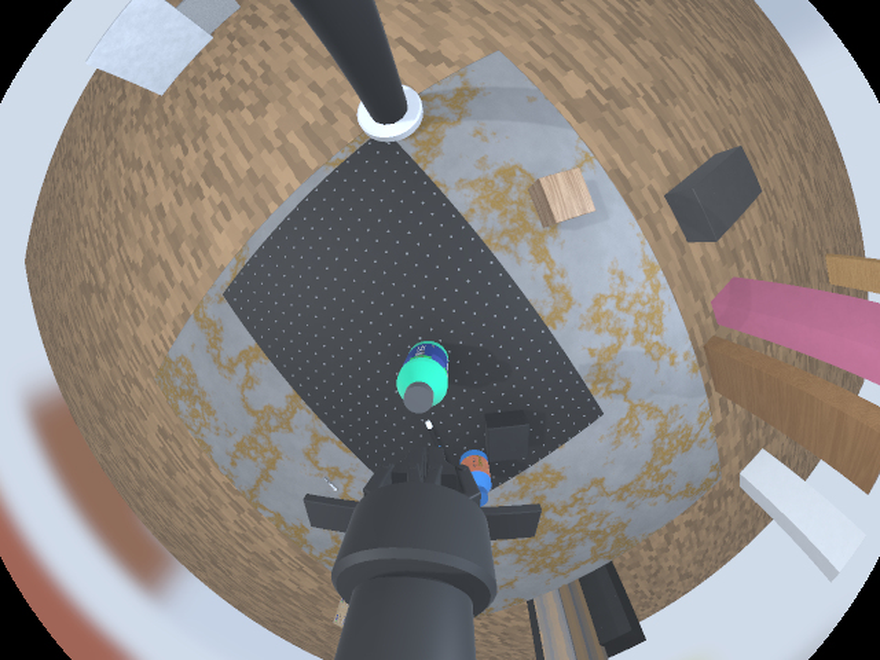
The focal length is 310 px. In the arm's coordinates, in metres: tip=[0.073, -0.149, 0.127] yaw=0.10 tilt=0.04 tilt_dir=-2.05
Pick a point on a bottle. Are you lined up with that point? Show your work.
Bottle: at (424, 377)
Spot straight below the gripper: (437, 380)
Offset right in the image ≈ -0.014 m
Offset up in the image ≈ 0.005 m
Image right, in the arm's axes = (cos(yaw), sin(yaw)) = (cos(0.10), sin(0.10)) = (0.995, 0.100)
Image up, in the arm's axes = (-sin(yaw), cos(yaw)) = (-0.100, 0.995)
Move = offset right · image right + offset up · image up = -0.014 · (0.995, 0.100) + 0.005 · (-0.100, 0.995) = (-0.014, 0.004) m
Goal = tip + move = (0.073, -0.149) + (-0.014, 0.004) = (0.059, -0.145) m
Length of the move = √((-0.014)² + 0.004²) = 0.015 m
Lined up (within 0.02 m)? 0.015 < 0.02, so yes
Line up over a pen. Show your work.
Pen: at (433, 435)
Spot straight below the gripper: (437, 380)
Offset right in the image ≈ -0.009 m
Offset up in the image ≈ -0.127 m
Image right, in the arm's axes = (cos(yaw), sin(yaw)) = (cos(0.10), sin(0.10)) = (0.995, 0.100)
Image up, in the arm's axes = (-sin(yaw), cos(yaw)) = (-0.100, 0.995)
Move = offset right · image right + offset up · image up = -0.009 · (0.995, 0.100) + (-0.127) · (-0.100, 0.995) = (0.004, -0.127) m
Goal = tip + move = (0.073, -0.149) + (0.004, -0.127) = (0.077, -0.276) m
Length of the move = √(0.004² + (-0.127)²) = 0.127 m
Lined up before moving (within 0.02 m)? 0.127 ≥ 0.02, so no
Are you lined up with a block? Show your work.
Block: at (561, 197)
Spot straight below the gripper: (437, 380)
Offset right in the image ≈ 0.140 m
Offset up in the image ≈ 0.208 m
Image right, in the arm's axes = (cos(yaw), sin(yaw)) = (cos(0.10), sin(0.10)) = (0.995, 0.100)
Image up, in the arm's axes = (-sin(yaw), cos(yaw)) = (-0.100, 0.995)
Move = offset right · image right + offset up · image up = 0.140 · (0.995, 0.100) + 0.208 · (-0.100, 0.995) = (0.119, 0.221) m
Goal = tip + move = (0.073, -0.149) + (0.119, 0.221) = (0.192, 0.072) m
Length of the move = √(0.119² + 0.221²) = 0.251 m
Lined up (within 0.02 m)? 0.251 ≥ 0.02, so no
